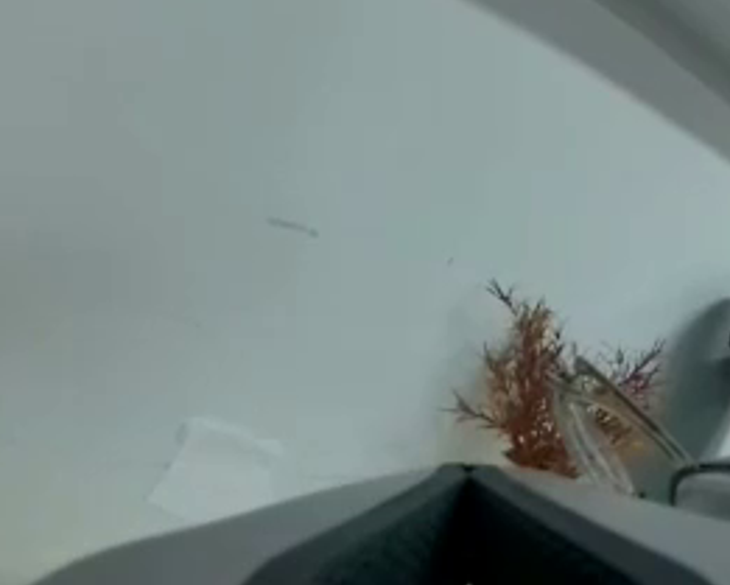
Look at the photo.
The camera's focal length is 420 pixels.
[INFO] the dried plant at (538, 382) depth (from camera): 43.8 centimetres
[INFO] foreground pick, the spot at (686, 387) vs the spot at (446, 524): The spot at (446, 524)
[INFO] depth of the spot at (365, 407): 47.8 centimetres
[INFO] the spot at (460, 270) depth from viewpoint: 46.5 centimetres
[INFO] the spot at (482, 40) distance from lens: 39.9 centimetres
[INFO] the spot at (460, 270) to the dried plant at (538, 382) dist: 15.5 centimetres
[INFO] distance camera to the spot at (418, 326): 47.0 centimetres
